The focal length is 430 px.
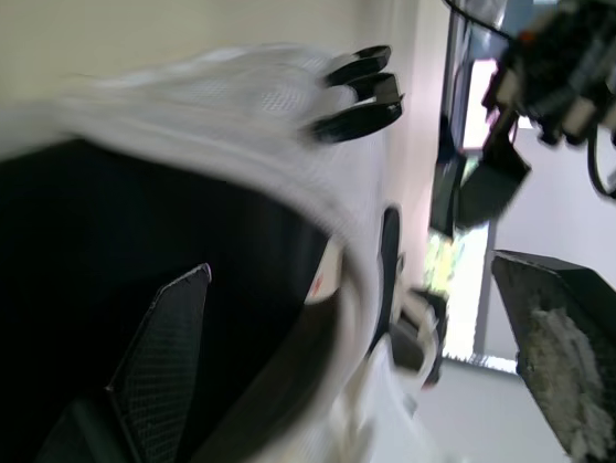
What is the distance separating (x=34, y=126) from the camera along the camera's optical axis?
0.307ft

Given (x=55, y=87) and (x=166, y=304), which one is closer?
(x=166, y=304)

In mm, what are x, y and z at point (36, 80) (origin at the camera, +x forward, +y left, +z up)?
(107, 69, 38)

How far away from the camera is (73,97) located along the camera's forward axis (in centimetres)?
11.1

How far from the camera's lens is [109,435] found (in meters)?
0.06

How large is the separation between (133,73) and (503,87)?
0.542 feet

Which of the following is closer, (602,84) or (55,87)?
(55,87)

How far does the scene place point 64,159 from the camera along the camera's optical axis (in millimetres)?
94

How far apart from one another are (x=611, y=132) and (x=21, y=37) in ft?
0.78

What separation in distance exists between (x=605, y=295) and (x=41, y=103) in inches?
4.88

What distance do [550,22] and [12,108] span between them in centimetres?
23.1

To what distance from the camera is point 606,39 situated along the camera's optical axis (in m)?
0.20

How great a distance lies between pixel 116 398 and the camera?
0.209 ft

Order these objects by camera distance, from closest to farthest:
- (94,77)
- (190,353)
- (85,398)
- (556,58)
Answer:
1. (85,398)
2. (190,353)
3. (94,77)
4. (556,58)

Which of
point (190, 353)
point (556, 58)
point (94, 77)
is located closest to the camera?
point (190, 353)

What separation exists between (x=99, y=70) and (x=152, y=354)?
0.09 m

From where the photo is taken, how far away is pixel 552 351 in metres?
0.08

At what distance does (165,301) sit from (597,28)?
223 mm

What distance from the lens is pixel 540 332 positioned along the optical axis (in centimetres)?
8.1

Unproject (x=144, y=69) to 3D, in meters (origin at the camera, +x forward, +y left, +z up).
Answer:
(0.134, 0.051, 0.051)

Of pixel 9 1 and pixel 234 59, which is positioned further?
pixel 234 59

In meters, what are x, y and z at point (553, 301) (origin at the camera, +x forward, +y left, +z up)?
(0.076, -0.043, -0.012)

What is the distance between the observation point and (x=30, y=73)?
0.347 ft
